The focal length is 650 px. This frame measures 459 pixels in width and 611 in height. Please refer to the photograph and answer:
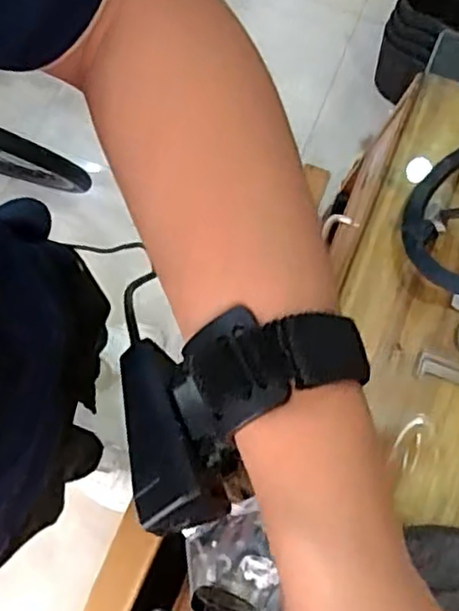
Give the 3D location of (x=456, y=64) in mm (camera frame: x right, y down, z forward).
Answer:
(253, -270, 733)

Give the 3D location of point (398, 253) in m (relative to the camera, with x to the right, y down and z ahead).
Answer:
(0.172, -0.055, 0.682)

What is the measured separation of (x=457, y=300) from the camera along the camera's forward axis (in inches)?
25.32

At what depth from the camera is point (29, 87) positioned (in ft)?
5.06

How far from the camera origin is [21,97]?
5.117 feet

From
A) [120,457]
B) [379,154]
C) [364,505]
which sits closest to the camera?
[364,505]

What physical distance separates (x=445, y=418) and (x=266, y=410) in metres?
0.49

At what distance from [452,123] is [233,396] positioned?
581 mm

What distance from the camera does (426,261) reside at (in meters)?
0.63

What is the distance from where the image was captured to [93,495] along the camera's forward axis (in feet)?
4.54

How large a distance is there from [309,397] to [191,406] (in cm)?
5.5

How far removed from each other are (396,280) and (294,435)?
50.0 cm

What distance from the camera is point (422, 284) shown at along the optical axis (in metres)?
0.67

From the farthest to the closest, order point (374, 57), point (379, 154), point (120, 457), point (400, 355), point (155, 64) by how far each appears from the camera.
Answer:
point (374, 57) > point (120, 457) > point (379, 154) > point (400, 355) > point (155, 64)

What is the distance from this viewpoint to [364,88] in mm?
1598

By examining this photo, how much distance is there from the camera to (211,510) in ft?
0.83

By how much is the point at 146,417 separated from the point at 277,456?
6.6 centimetres

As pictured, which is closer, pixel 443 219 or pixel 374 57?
pixel 443 219

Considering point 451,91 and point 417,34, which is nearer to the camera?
point 451,91

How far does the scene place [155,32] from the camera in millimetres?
255

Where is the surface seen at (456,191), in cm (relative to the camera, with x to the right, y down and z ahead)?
(23.5, -12.0, 69.3)

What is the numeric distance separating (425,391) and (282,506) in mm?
482

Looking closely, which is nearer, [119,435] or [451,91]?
[451,91]
